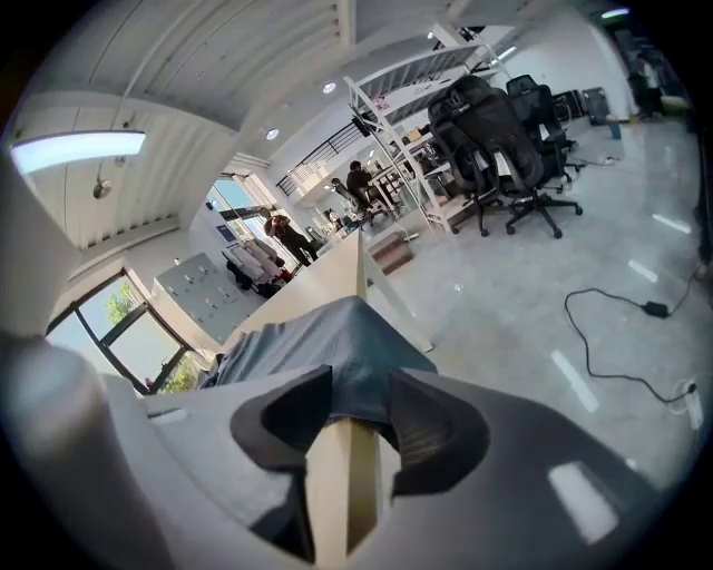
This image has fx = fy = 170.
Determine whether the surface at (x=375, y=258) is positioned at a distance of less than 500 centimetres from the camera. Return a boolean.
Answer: True
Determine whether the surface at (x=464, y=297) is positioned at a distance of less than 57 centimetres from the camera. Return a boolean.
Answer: False
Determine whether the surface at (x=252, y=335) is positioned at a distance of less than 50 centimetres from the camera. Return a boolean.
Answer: True
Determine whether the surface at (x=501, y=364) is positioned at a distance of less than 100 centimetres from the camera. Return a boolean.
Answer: True
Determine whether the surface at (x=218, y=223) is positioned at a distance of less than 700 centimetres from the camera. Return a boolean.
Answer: True
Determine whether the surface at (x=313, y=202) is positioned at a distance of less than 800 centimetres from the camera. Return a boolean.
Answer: True
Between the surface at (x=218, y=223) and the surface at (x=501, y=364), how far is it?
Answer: 474 centimetres
